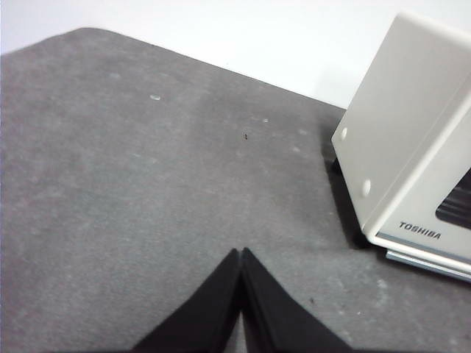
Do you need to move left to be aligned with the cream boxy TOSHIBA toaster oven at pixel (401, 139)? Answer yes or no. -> no
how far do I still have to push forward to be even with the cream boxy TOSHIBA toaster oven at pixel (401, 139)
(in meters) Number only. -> 0.189
